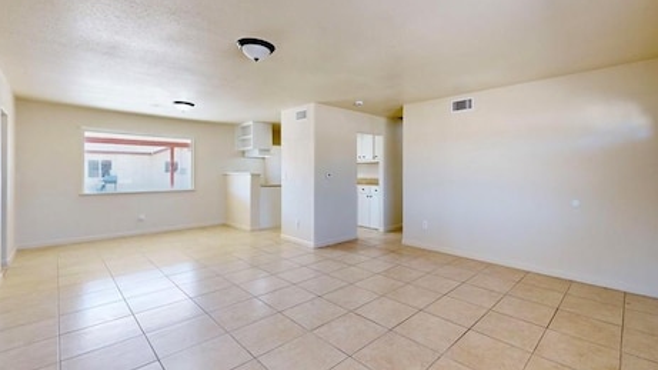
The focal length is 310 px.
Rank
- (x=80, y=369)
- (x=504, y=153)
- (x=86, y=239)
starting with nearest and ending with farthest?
(x=80, y=369) < (x=504, y=153) < (x=86, y=239)

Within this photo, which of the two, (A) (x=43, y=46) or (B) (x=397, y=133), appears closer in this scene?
(A) (x=43, y=46)

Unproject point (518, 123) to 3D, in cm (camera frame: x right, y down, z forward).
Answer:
(251, -80, 374)

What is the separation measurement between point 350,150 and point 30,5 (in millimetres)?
4220

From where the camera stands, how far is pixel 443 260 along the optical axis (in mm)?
4284

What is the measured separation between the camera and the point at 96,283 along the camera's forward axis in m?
3.95

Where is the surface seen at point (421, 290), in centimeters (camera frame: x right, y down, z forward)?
(103, 112, 326)

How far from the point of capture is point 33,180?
5.72 m

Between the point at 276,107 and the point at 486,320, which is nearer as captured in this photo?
the point at 486,320

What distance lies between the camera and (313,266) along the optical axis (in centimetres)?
425

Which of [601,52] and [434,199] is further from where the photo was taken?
[434,199]

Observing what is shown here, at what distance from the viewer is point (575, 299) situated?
9.40 ft

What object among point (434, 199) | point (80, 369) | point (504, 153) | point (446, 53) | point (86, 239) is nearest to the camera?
point (80, 369)

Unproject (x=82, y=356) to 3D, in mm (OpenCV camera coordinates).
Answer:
(-1670, 1177, 2443)

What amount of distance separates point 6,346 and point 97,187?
435 centimetres

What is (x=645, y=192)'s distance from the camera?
281 centimetres

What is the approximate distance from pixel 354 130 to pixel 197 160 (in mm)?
3784

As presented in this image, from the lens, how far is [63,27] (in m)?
2.66

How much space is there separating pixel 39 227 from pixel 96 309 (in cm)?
365

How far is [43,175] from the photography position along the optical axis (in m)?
5.79

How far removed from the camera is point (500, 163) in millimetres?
3960

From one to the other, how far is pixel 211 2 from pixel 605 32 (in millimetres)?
3028

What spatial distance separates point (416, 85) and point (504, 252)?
2.54 meters
